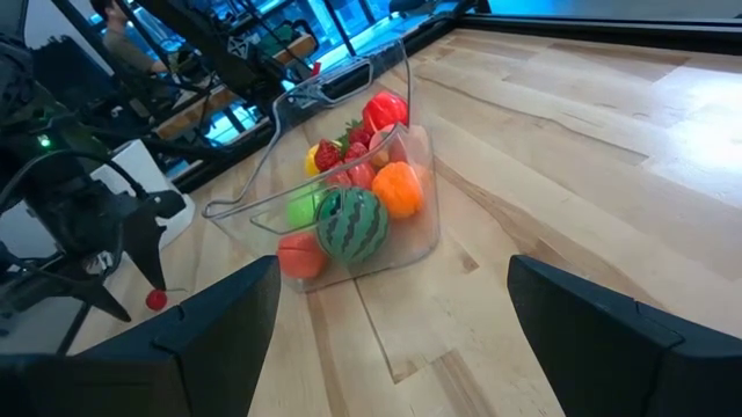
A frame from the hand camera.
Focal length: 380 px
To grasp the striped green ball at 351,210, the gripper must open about 5.4 centimeters.
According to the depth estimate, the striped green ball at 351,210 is 28.6 centimeters from the camera.
